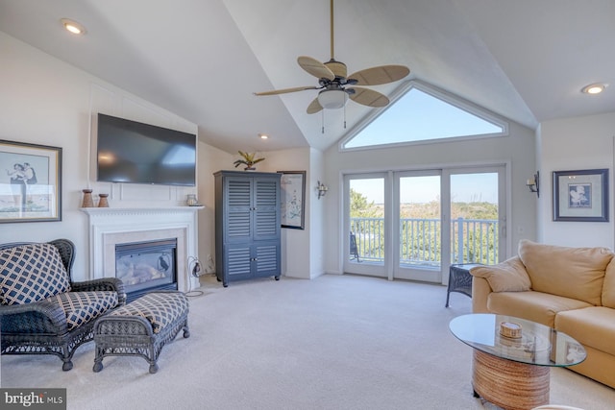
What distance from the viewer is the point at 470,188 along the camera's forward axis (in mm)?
4859

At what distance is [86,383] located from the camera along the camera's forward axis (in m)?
2.29

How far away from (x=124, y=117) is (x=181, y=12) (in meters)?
1.83

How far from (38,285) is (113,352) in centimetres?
101

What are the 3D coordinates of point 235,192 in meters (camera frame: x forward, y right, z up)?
(5.11, -1.21, 0.21)

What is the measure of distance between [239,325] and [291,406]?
151 cm

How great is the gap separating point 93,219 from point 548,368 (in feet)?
14.8

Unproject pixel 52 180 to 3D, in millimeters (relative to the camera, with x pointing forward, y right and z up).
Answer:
(3273, -2753, 270)

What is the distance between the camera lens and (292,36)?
3455 millimetres

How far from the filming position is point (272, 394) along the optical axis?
7.09 feet

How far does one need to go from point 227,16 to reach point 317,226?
12.2 feet

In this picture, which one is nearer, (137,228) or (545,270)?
(545,270)

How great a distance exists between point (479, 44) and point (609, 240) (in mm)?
2807

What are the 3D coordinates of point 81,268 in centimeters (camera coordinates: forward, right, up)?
(353, -263, -74)

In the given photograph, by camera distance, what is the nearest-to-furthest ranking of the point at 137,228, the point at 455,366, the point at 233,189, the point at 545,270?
the point at 455,366 < the point at 545,270 < the point at 137,228 < the point at 233,189

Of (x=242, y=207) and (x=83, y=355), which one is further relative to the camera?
(x=242, y=207)

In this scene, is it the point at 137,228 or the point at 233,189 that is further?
the point at 233,189

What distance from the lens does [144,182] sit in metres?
4.04

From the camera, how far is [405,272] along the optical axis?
17.7 feet

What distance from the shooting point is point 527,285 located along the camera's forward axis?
3109 mm

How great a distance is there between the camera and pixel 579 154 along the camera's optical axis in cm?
363

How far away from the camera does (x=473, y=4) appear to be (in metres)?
2.22

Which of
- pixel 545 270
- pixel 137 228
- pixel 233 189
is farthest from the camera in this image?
pixel 233 189
